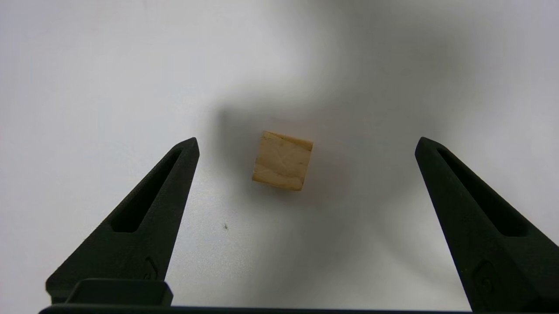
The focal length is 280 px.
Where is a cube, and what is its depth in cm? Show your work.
Position in the image: (283, 160)
Opposite edges: (257, 155), (307, 167)
Size in pixels = sqrt((307 - 257)^2 + (167 - 155)^2) = 51 px
Real size: about 2.5 cm
Distance = focal length * real size / size in pixels = 280 * 2.5 / 51 = 13.7 cm
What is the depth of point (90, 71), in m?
0.17
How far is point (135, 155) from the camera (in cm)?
16.5
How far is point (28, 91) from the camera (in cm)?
16.6
